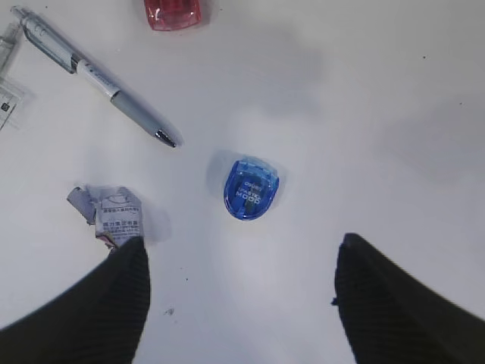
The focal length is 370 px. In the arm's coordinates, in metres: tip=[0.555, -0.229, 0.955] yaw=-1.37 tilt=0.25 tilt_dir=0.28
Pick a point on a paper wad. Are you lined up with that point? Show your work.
Paper wad: pixel (114, 216)
Where the gripper would land: (240, 165)
Gap right in the image ≈ -0.089 m
Gap up in the image ≈ -0.034 m
Image right, in the arm's axes = (cos(yaw), sin(yaw)) = (cos(-1.37), sin(-1.37)) = (0.199, -0.980)
Image up, in the arm's axes = (-sin(yaw), cos(yaw)) = (0.980, 0.199)
Move = gap right · image right + gap up · image up = -0.089 · (0.199, -0.980) + (-0.034) · (0.980, 0.199) = (-0.051, 0.080) m
Target = tip + move = (0.555, -0.229) + (-0.051, 0.080) = (0.504, -0.149) m
Distance to move = √((-0.051)² + 0.080²) = 0.095 m
Lined up (within 0.02 m)? 0.095 ≥ 0.02, so no
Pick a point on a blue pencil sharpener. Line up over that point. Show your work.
Blue pencil sharpener: pixel (251, 190)
Where the gripper would land: (240, 165)
Gap right in the image ≈ 0.009 m
Gap up in the image ≈ -0.017 m
Image right, in the arm's axes = (cos(yaw), sin(yaw)) = (cos(-1.37), sin(-1.37)) = (0.199, -0.980)
Image up, in the arm's axes = (-sin(yaw), cos(yaw)) = (0.980, 0.199)
Move = gap right · image right + gap up · image up = 0.009 · (0.199, -0.980) + (-0.017) · (0.980, 0.199) = (-0.015, -0.012) m
Target = tip + move = (0.555, -0.229) + (-0.015, -0.012) = (0.540, -0.241) m
Distance to move = √((-0.015)² + (-0.012)²) = 0.019 m
Lined up before the move (within 0.02 m)? 0.019 < 0.02, so yes
